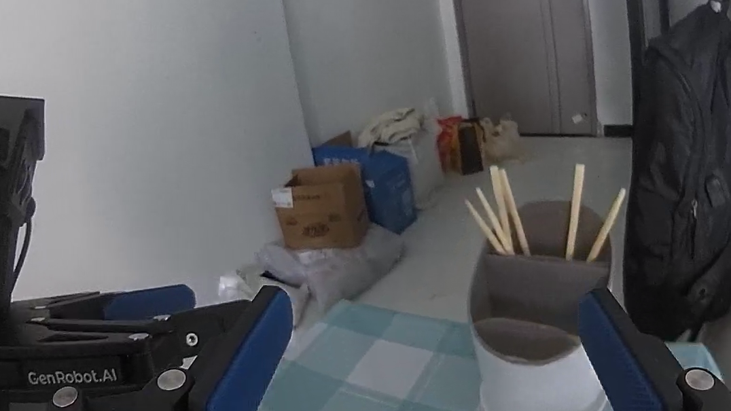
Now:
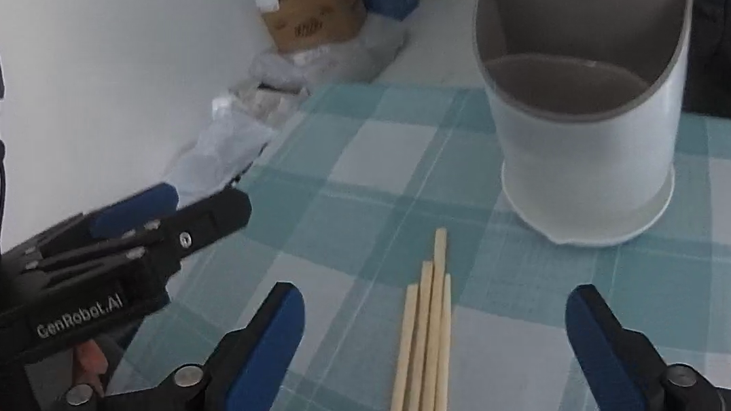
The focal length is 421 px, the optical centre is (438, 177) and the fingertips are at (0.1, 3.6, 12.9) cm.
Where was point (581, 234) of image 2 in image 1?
out of view
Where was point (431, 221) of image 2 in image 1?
out of view
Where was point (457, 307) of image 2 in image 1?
out of view
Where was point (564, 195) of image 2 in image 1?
[523, 407]
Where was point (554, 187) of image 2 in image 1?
[515, 402]
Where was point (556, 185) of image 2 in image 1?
[517, 401]
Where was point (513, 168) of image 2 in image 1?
[488, 387]
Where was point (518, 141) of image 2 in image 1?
[492, 370]
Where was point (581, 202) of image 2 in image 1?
out of view
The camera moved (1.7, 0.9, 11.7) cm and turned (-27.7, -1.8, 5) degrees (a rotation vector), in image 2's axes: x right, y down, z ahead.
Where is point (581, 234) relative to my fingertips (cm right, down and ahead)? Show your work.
Match in image 1: out of view, so can't triangulate
Depth ≈ 23.0 cm
Right of the camera ≈ 8.2 cm
Down from the camera ≈ 3.2 cm
Offset = (right, down, depth) - fingertips = (8.2, 3.2, 23.0) - (0.1, 3.6, 12.9) = (8.1, -0.4, 10.1) cm
Would the fingertips close on that exact spot? no
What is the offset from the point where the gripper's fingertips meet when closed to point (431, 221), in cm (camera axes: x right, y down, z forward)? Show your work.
Match in image 1: out of view, so can't triangulate
Depth ≈ 28.6 cm
Right of the camera = (x - centre x) * depth / focal length = (431 - 438) * 28.6 / 421 = -0.5 cm
Down from the camera = (y - centre y) * depth / focal length = (221 - 177) * 28.6 / 421 = 3.0 cm
Offset = (right, down, depth) - fingertips = (-0.5, 3.0, 28.6) - (0.1, 3.6, 12.9) = (-0.6, -0.6, 15.7) cm
Would the fingertips close on that exact spot? no
